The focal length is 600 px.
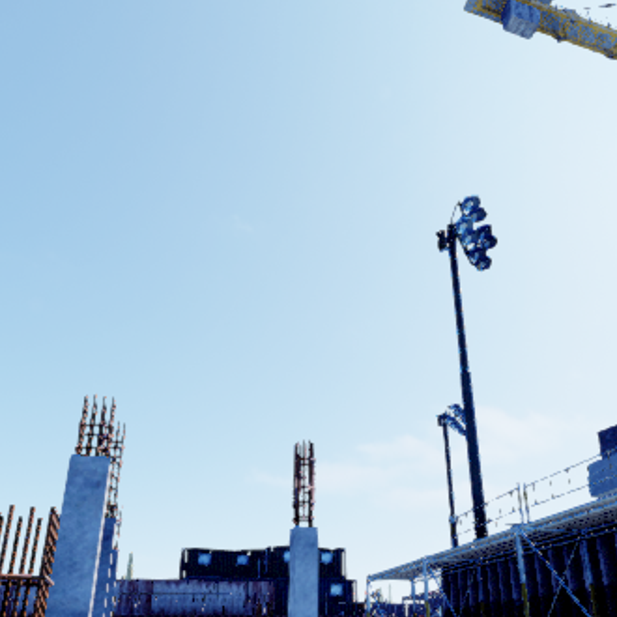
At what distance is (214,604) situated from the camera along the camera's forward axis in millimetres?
37482

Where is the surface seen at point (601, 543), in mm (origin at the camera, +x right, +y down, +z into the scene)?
(5535, 4436, 10315)

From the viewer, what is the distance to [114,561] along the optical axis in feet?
58.8

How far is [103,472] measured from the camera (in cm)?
977

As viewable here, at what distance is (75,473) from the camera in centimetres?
966

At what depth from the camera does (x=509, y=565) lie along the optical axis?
42.2 ft

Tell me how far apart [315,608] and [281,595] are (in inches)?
1095

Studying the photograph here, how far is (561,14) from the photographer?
53659 mm

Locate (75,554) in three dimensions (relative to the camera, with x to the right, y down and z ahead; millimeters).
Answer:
(-3574, 3847, 9021)

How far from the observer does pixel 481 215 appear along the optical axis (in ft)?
67.7

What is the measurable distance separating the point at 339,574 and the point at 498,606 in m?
32.7

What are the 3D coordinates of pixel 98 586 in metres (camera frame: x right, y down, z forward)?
(-4.77, 6.39, 13.16)

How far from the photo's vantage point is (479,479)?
1644cm

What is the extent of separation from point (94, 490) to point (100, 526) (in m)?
0.59

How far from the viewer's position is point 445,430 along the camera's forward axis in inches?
1401
